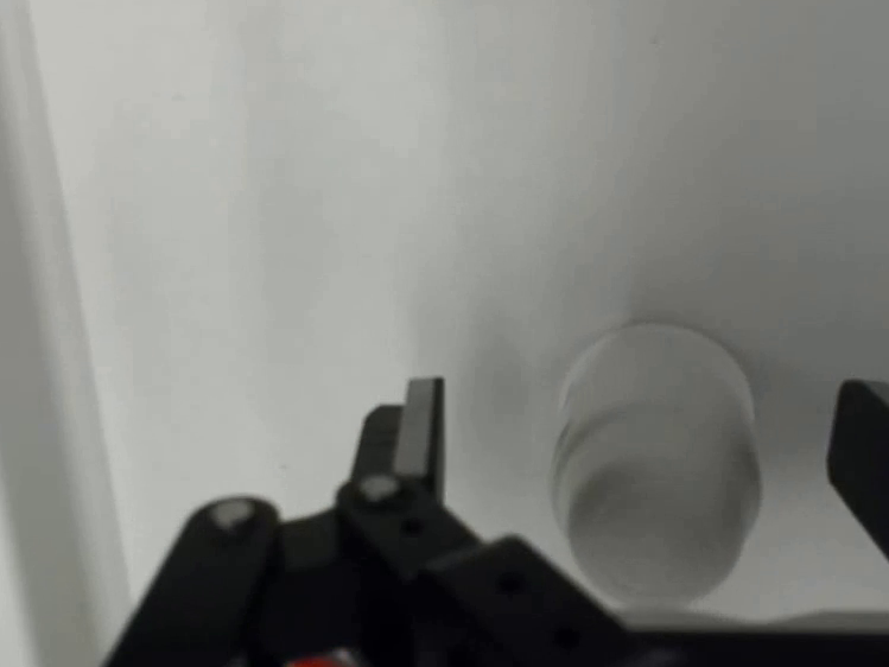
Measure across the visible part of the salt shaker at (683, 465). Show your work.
Real size ≈ 3.5 cm
Edges: (552, 465), (757, 465)
Size in pixels = 757 − 552 = 205 px
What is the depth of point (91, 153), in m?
0.23
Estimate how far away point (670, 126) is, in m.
0.20
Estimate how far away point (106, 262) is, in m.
0.23
